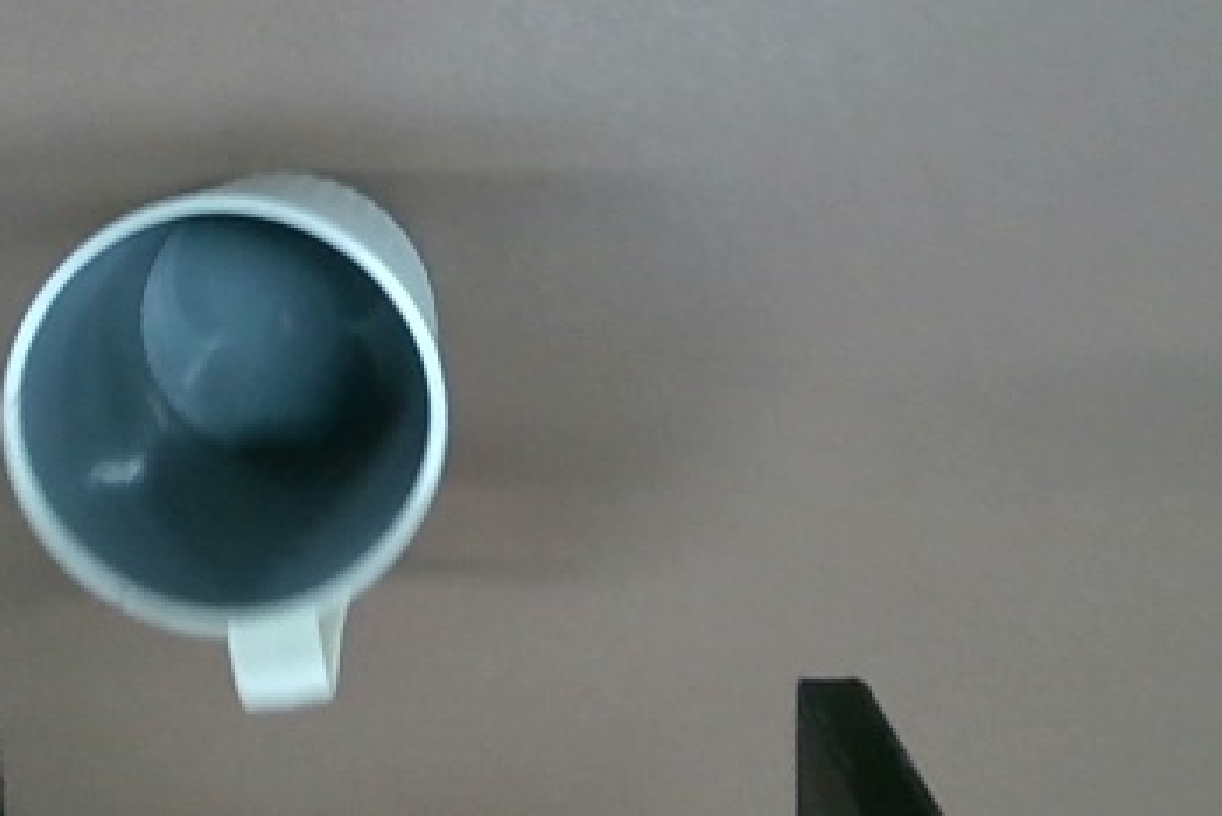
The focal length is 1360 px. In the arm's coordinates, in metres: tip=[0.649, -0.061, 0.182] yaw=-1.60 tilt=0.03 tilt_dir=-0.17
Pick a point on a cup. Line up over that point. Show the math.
Cup: pixel (225, 393)
Spot straight below the gripper: (424, 495)
Gap right in the picture ≈ -0.053 m
Gap up in the picture ≈ -0.001 m
Picture right, in the arm's axes = (cos(yaw), sin(yaw)) = (cos(-1.60), sin(-1.60)) = (-0.029, -1.000)
Picture up, in the arm's axes = (-sin(yaw), cos(yaw)) = (1.000, -0.029)
Move = gap right × picture right + gap up × picture up = -0.053 × (-0.029, -1.000) + (-0.001) × (1.000, -0.029) = (0.001, 0.053) m
Target = tip + move = (0.649, -0.061) + (0.001, 0.053) = (0.650, -0.008) m
Distance to move = √(0.001² + 0.053²) = 0.053 m
Lined up already (within 0.02 m)? 0.053 ≥ 0.02, so no
